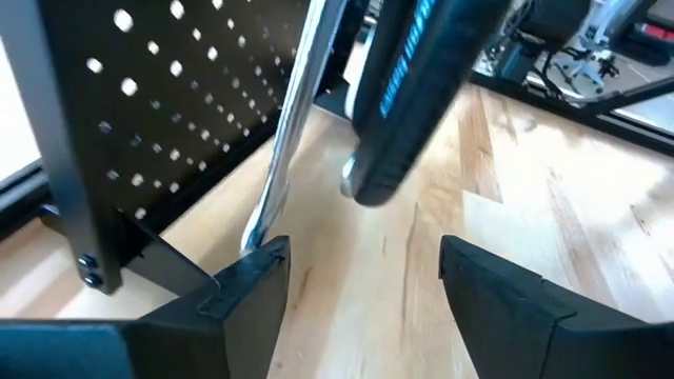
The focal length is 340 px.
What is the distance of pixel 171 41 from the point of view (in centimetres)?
13.7

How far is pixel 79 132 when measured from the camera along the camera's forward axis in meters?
0.114

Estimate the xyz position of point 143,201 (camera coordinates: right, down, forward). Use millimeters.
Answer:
(-100, 5, 173)

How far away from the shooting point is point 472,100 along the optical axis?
0.531 metres

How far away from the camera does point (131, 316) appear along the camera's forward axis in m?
0.173

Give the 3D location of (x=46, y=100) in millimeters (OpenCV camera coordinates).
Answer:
(-89, -28, 103)

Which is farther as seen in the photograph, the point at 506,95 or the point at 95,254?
the point at 506,95

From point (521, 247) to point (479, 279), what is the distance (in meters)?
0.251

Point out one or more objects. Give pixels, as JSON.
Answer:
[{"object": "silver wrench", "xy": [290, 137]}]

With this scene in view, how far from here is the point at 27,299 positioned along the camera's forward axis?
16.7 cm

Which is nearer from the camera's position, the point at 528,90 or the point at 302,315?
the point at 302,315

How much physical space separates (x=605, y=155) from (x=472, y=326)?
566mm

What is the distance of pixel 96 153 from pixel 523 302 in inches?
5.68

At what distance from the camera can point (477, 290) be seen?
0.274 ft

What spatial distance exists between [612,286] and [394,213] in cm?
19.9

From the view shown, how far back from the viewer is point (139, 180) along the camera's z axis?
0.533 feet

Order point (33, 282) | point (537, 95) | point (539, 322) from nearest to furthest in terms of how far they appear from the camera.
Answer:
1. point (539, 322)
2. point (33, 282)
3. point (537, 95)

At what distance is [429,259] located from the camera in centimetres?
25.9
